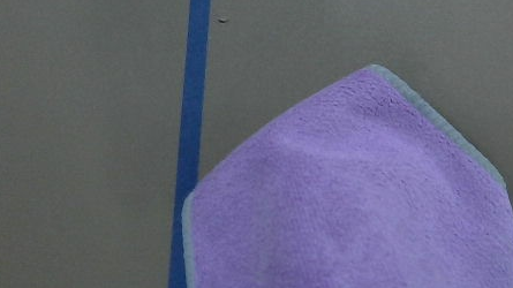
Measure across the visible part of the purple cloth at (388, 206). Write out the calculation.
Actual span ≈ 14.4 cm
Opposite edges: (185, 206), (510, 206)
Apparent span = 510 - 185 = 325 px
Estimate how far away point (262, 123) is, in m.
0.254
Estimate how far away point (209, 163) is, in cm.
25.1
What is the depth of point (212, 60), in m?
0.258
